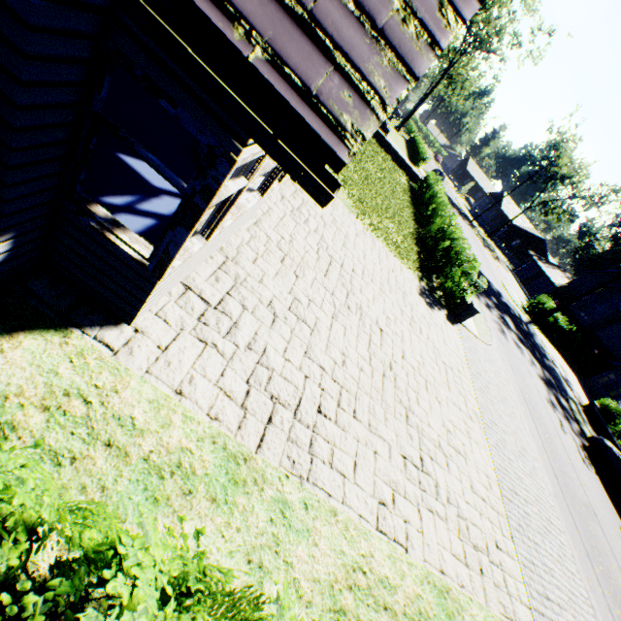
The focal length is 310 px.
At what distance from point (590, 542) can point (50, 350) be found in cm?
1487

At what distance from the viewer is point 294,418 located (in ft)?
15.5

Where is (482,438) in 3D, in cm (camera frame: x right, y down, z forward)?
(486, 360, 877)

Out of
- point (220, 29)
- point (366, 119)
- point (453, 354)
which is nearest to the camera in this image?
point (220, 29)

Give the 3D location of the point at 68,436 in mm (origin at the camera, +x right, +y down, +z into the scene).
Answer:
(-2237, 1161, 2869)

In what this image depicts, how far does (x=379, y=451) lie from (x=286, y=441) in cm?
210

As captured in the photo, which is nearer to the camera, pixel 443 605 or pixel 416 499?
pixel 443 605

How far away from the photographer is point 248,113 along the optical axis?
1.51m

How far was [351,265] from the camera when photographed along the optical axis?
9.30 meters

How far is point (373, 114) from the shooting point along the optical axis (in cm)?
181

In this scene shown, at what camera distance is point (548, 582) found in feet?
22.4

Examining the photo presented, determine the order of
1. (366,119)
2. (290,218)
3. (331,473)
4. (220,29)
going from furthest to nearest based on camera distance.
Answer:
(290,218) > (331,473) > (366,119) > (220,29)

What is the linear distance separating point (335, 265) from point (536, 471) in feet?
30.2

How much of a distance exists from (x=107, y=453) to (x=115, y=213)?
336 centimetres

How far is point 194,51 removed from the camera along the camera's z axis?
63.7 inches

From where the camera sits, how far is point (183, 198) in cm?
272

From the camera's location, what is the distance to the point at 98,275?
3.43m

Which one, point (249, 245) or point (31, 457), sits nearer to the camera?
point (31, 457)

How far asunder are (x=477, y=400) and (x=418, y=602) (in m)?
7.00

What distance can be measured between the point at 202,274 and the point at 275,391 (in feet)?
7.33

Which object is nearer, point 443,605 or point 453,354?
point 443,605

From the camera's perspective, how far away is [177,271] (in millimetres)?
3738

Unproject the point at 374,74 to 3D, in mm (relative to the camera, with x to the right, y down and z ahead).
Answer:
(373, -1388, 1824)
